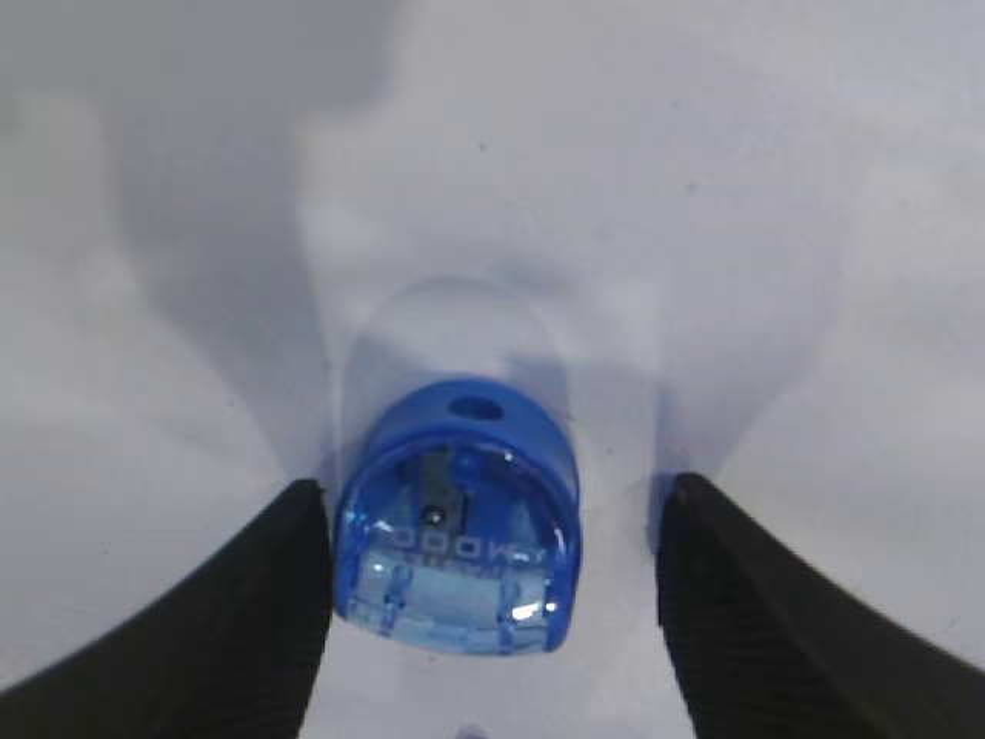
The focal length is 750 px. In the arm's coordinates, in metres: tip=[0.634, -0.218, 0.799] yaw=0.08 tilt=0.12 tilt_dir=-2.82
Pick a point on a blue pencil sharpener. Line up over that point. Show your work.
Blue pencil sharpener: pixel (459, 522)
Going straight down, the gripper lands at: (487, 498)
Gap right in the image ≈ -0.003 m
Gap up in the image ≈ 0.007 m, after correcting for the viewing angle (in raw pixels, the point is below the landing spot)
Image right, in the arm's axes = (cos(yaw), sin(yaw)) = (cos(0.08), sin(0.08)) = (0.997, 0.080)
Image up, in the arm's axes = (-sin(yaw), cos(yaw)) = (-0.080, 0.997)
Move = gap right × image right + gap up × image up = -0.003 × (0.997, 0.080) + 0.007 × (-0.080, 0.997) = (-0.004, 0.007) m
New position = tip + move = (0.634, -0.218) + (-0.004, 0.007) = (0.630, -0.211) m
Distance to move = √((-0.004)² + 0.007²) = 0.008 m
Lined up to begin with (within 0.02 m)? 0.008 < 0.02, so yes
